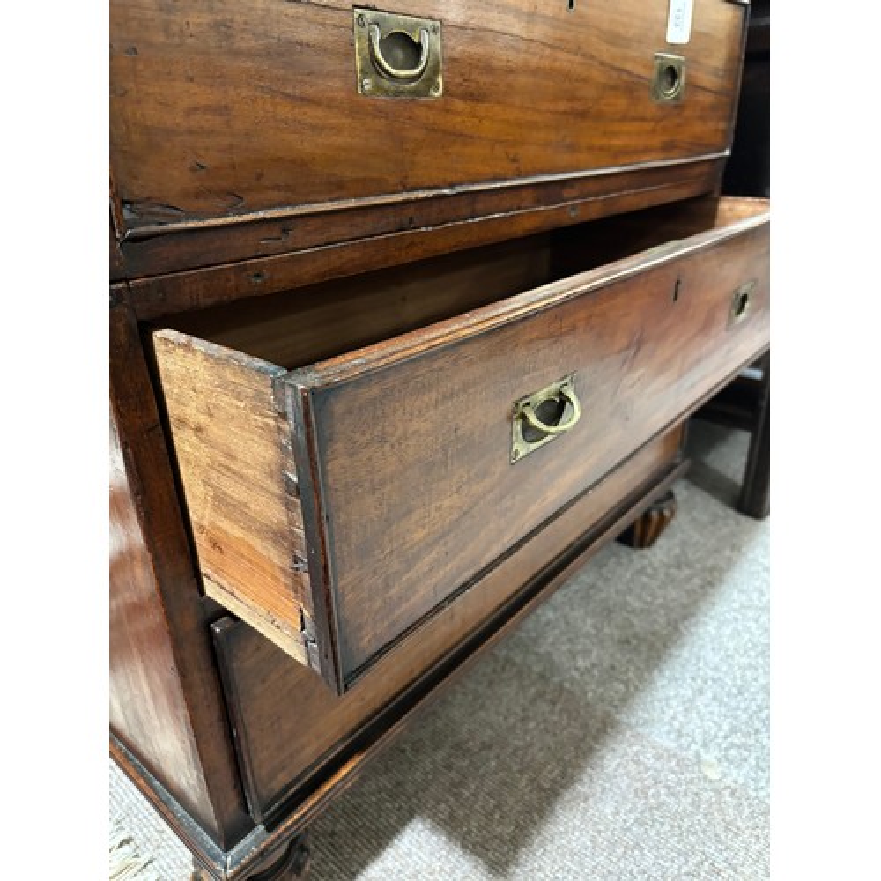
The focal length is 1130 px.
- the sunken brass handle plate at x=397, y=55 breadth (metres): 0.090
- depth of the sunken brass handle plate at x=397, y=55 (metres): 1.055
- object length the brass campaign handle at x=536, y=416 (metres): 0.101
